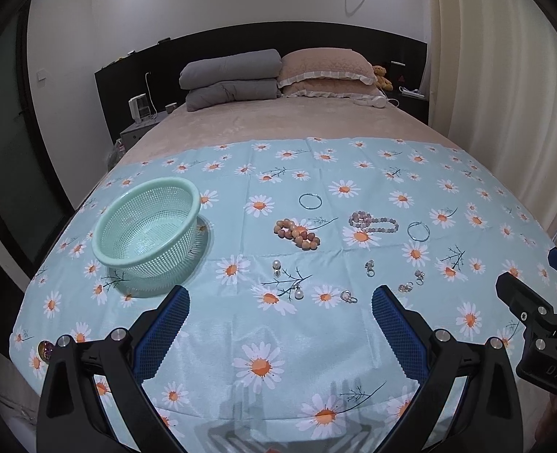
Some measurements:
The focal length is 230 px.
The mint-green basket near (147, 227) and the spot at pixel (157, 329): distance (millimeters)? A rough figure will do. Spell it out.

three hundred ninety-eight millimetres

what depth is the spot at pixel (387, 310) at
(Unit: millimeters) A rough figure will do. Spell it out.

ninety-two millimetres

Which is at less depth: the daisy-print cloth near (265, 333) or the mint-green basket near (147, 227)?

the daisy-print cloth

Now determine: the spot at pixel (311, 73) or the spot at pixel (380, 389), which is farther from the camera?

the spot at pixel (311, 73)

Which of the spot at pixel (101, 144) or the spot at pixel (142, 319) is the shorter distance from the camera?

the spot at pixel (142, 319)

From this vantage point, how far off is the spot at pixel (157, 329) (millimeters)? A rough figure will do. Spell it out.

seventy-six millimetres

